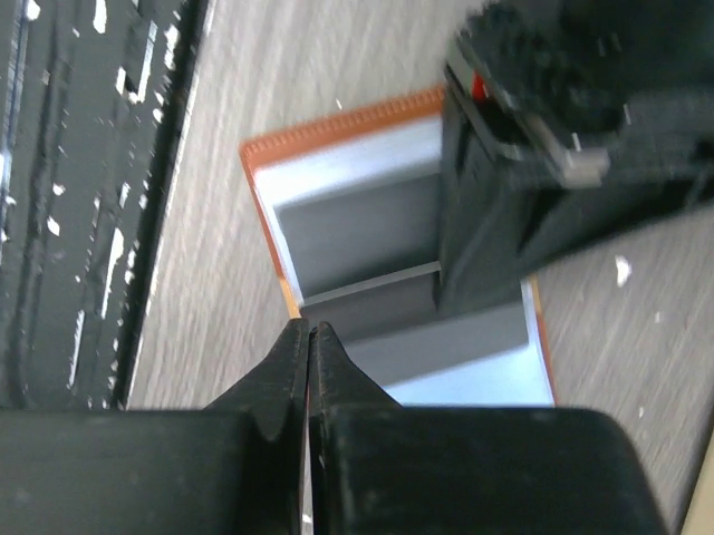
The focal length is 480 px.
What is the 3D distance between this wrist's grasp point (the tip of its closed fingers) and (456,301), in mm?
66

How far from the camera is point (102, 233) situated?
19.9 centimetres

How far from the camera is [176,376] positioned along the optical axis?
214mm

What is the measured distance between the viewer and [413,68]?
18.9 cm

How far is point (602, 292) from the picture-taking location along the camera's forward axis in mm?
212

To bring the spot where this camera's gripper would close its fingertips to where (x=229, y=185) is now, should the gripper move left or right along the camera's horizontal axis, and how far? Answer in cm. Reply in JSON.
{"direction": "left", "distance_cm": 3.7}

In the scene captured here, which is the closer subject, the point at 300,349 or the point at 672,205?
the point at 300,349

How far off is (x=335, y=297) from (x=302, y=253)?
0.072ft

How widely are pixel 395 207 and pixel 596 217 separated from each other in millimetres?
68

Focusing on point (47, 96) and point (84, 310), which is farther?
point (84, 310)

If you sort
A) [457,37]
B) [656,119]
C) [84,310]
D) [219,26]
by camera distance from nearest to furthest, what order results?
[656,119] < [457,37] < [219,26] < [84,310]

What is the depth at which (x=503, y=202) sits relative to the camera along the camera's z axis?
142mm

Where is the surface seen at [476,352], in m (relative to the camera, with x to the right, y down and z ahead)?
(0.050, 0.036, 0.207)

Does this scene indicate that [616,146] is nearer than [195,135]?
Yes

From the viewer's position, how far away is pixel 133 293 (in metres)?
0.20

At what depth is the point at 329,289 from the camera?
0.20m

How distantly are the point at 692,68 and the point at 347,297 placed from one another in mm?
127

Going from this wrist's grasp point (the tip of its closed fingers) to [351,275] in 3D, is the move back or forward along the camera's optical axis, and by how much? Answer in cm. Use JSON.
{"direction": "forward", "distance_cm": 4.6}

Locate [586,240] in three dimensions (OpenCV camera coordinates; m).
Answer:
(0.073, -0.009, 0.162)

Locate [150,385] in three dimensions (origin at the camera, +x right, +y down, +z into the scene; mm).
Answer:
(-96, 54, 214)

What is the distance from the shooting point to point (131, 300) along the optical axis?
0.676 feet

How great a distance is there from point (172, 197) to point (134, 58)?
0.184ft

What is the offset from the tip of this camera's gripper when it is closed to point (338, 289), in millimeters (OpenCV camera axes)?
(8, -11, 47)

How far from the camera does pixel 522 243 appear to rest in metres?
0.16

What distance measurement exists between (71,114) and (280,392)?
6.53 inches

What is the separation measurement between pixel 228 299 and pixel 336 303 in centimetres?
4.9

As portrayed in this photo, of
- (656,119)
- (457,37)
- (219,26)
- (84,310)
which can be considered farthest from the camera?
(84,310)
